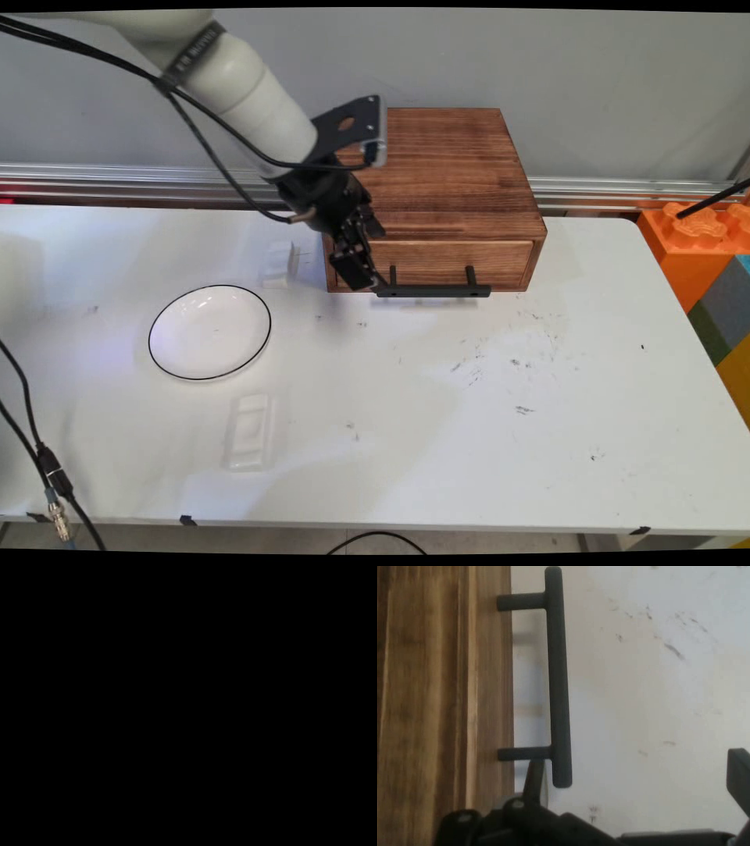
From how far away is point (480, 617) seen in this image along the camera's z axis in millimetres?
284

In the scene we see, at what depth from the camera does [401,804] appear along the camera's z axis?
24.0cm

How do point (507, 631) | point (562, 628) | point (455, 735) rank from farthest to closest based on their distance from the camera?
point (507, 631), point (562, 628), point (455, 735)

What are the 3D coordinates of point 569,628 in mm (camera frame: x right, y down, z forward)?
(6, -75, 397)

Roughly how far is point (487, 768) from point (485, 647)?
0.088 metres

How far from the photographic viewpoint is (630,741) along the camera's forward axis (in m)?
0.368

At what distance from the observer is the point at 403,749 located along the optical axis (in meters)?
0.247

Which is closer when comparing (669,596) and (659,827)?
(659,827)

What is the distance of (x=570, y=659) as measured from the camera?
390 millimetres

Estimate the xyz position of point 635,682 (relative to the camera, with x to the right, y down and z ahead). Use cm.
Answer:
(6.7, -2.2, 37.9)

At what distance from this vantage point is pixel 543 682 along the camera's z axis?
388 mm

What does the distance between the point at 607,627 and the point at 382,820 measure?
0.255 metres

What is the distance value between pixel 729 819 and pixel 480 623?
0.254m

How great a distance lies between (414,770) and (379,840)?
4.2 cm

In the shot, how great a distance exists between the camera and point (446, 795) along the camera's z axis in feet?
0.787

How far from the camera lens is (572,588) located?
40.6cm

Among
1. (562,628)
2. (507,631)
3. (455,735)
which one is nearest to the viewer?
(455,735)

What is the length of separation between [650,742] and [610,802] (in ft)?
0.209

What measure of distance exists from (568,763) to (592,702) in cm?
9.1

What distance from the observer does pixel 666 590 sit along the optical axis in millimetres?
395

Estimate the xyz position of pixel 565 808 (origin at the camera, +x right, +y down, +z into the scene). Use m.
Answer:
(0.001, 0.090, 0.361)

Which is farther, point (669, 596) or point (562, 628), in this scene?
point (669, 596)

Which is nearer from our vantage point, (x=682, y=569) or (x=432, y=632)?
(x=432, y=632)
